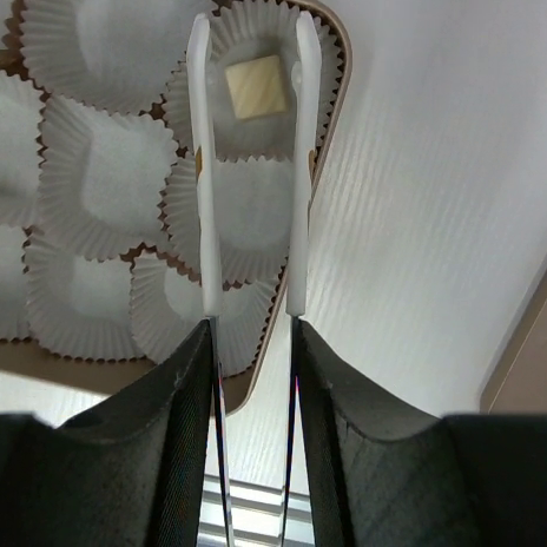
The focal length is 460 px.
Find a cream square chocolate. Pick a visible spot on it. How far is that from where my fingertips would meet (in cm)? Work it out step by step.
Where the fingertips would meet: pixel (253, 329), depth ≈ 14.9 cm
Cream square chocolate: pixel (254, 87), depth ≈ 20.5 cm
Ahead = object depth − fingertip depth = 20.5 − 14.9 = 5.6 cm
Right of the fingertips ≈ -0.1 cm
Down from the fingertips ≈ -10.0 cm
Total distance = √(ahead² + right² + down²) = √(5.6² + (-0.1)² + (-10.0)²) = 11.5 cm
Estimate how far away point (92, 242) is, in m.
0.225
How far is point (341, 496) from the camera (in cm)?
6.7
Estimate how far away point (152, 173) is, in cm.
23.4
